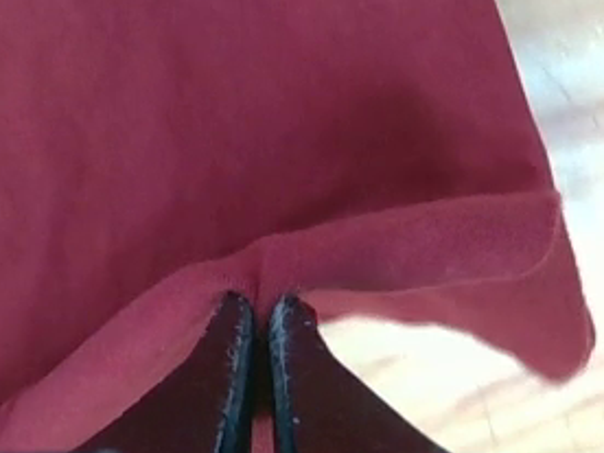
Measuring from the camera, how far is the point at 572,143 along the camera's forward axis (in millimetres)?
310

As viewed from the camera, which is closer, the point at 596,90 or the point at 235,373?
the point at 235,373

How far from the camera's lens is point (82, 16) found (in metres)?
0.303

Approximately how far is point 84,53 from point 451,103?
0.437ft

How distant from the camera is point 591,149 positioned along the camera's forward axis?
1.018ft

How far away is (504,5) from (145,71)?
5.15 inches

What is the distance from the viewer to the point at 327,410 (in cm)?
9.3

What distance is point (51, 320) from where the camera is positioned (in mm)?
324

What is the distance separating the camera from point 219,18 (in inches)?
11.83

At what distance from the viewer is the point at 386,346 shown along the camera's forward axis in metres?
0.326

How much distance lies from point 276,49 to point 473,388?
148 mm

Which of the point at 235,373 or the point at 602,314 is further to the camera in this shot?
the point at 602,314

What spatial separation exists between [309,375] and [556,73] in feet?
0.762

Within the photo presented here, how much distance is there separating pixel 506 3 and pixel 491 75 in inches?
1.20

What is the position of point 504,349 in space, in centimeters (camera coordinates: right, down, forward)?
(7.1, 4.3, 30.1)

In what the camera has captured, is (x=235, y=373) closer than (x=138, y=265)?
Yes

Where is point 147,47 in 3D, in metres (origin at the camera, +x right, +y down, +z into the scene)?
(-0.056, -0.065, 0.305)

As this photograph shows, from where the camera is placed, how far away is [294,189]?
0.309 meters

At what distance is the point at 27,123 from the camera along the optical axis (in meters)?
0.311

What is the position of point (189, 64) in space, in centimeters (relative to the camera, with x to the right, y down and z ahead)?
(-4.1, -5.9, 30.5)

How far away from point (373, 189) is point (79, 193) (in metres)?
0.109
